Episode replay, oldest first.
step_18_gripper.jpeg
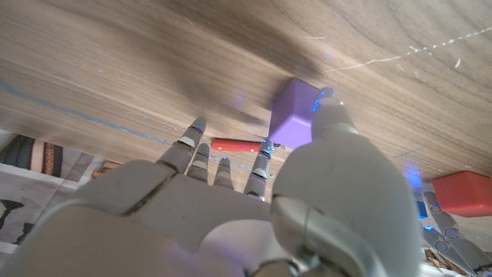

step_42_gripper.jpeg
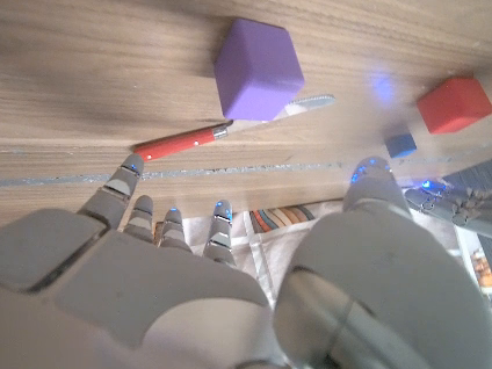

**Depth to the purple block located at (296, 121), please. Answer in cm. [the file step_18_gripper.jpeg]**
12.5 centimetres.

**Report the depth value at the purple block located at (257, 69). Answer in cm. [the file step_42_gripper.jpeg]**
14.7 centimetres.

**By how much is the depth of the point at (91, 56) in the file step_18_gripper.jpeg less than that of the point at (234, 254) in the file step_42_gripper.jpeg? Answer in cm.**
44.5 centimetres.

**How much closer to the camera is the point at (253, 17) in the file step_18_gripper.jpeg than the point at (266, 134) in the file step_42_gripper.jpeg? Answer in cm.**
18.4 centimetres.

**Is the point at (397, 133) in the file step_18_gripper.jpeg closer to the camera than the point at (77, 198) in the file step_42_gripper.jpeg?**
Yes.

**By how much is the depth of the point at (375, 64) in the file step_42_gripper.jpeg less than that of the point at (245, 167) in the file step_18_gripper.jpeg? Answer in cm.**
9.9 centimetres.

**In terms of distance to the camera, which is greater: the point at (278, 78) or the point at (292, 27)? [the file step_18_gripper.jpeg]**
The point at (278, 78).

